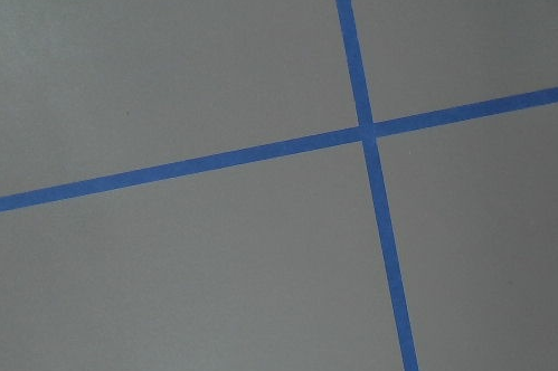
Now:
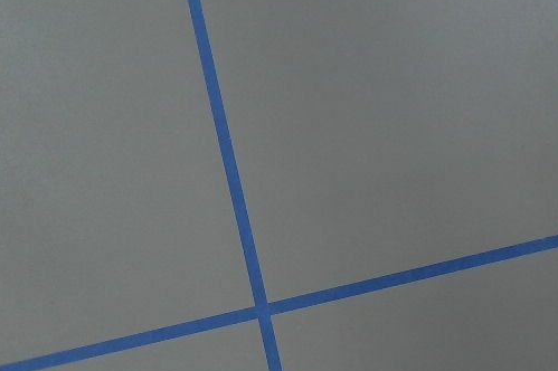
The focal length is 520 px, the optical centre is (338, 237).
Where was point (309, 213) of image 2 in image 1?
[428, 15]
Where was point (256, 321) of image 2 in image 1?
[360, 143]
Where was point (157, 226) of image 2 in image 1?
[245, 24]
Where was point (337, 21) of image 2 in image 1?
out of view
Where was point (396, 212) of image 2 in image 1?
[535, 17]
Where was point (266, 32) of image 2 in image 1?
out of view
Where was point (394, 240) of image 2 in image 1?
[529, 52]
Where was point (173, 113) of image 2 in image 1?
out of view
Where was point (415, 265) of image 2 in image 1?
[553, 83]
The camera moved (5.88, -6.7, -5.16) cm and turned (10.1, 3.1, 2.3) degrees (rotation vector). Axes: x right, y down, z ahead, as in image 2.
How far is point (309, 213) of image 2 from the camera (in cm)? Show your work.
Same point in image 1: (428, 15)
Lens distortion: small
Without the rotation = (428, 15) rotated by (-10.1, -3.1, -2.3) degrees = (388, 115)
Shift in y = 115 - 213 = -98 px
Pixels from centre = 115 - 237 = -122 px
Depth = (focal length * move down - pixels from centre * move ahead) / shift = (520 * (-6.7) - (-122) * (-5.16)) / (-98) = (-3484 - 629.52) / (-98) = -4113.52 / (-98) = 42.0 cm
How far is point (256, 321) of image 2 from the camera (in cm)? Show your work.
Same point in image 1: (360, 143)
Lens distortion: small
Without the rotation = (360, 143) rotated by (-10.1, -3.1, -2.3) degrees = (330, 235)
Shift in y = 235 - 321 = -86 px
Pixels from centre = 235 - 237 = -2 px
Depth = (focal length * move down - pixels from centre * move ahead) / shift = (520 * (-6.7) - (-2) * (-5.16)) / (-86) = (-3484 - 10.32) / (-86) = -3494.32 / (-86) = 40.6 cm
